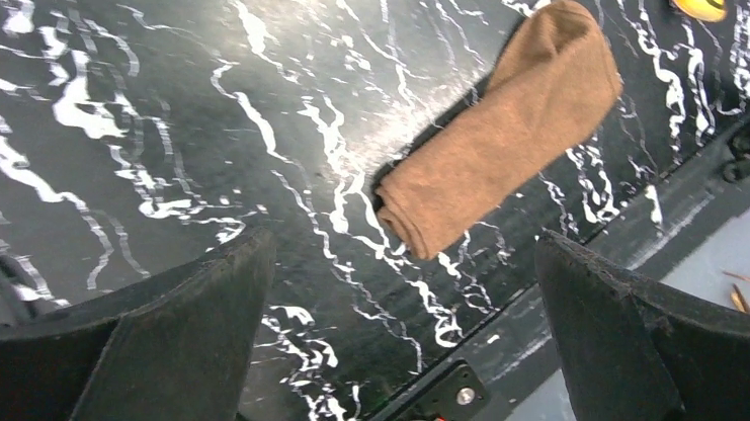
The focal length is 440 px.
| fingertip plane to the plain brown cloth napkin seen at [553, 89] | 0.22 meters |
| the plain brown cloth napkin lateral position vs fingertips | 0.13 meters right |
